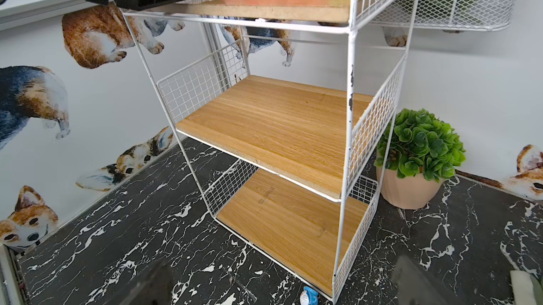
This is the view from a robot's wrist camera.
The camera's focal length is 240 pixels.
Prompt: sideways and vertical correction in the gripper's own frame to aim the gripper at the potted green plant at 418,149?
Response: Right by 0.218 m / down by 0.103 m.

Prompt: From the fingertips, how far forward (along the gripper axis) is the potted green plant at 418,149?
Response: 0.279 m.

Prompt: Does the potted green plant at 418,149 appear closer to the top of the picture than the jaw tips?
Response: Yes.

